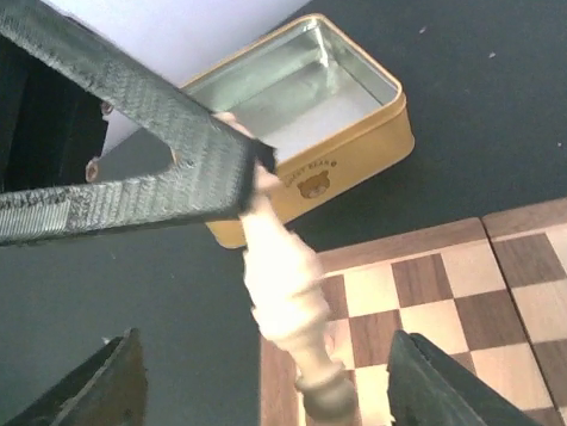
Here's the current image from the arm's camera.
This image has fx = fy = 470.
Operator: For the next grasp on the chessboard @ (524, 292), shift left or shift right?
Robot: right
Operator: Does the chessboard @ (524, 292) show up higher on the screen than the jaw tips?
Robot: yes
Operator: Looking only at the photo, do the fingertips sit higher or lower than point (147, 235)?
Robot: lower
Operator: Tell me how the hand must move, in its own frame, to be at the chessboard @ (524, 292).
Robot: right by 13.7 centimetres, down by 7.9 centimetres, forward by 12.8 centimetres
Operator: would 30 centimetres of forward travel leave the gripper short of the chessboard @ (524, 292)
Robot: no
